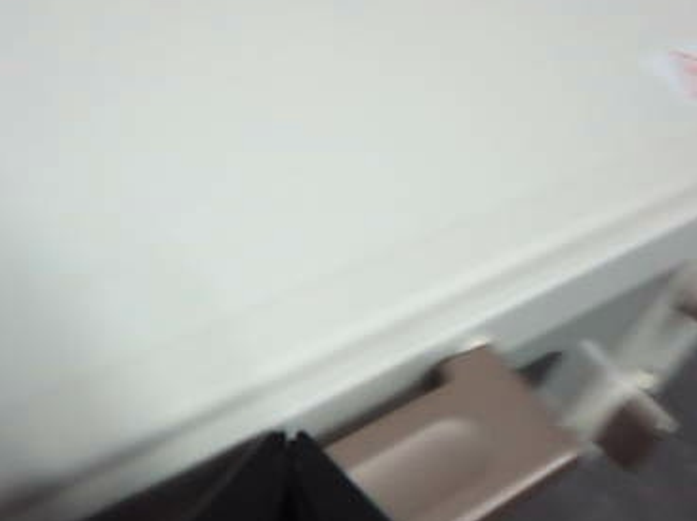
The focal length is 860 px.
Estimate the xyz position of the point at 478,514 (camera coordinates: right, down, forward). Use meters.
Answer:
(0.020, 0.039, 0.132)

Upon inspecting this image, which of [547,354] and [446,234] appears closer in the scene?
[446,234]

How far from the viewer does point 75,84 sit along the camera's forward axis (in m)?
0.180

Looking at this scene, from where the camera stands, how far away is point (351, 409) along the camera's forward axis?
150 mm

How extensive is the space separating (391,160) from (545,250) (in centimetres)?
3.6

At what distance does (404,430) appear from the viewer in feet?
0.460

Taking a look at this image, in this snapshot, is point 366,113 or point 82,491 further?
point 366,113

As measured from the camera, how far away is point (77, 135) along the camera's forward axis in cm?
17.0

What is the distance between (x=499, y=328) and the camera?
0.545ft

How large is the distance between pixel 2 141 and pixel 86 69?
0.090 ft

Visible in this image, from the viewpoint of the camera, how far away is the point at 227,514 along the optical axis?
10.1cm

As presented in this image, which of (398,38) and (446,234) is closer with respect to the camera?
(446,234)

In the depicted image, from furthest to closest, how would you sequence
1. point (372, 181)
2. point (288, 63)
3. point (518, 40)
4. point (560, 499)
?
point (560, 499), point (518, 40), point (288, 63), point (372, 181)

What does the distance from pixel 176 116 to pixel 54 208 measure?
0.113 ft

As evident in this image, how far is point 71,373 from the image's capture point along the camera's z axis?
0.443ft

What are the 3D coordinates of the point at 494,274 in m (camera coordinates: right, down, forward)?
(0.027, 0.003, 0.164)

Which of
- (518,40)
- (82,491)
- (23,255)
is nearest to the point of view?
(82,491)

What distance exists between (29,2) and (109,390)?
10.7cm

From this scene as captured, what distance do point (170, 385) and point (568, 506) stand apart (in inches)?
9.60

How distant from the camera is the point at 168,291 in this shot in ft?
0.487

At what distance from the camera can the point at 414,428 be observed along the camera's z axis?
0.462 ft

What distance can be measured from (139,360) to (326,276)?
0.037 meters

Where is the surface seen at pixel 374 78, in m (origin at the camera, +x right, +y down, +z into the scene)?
(0.006, -0.041, 0.197)
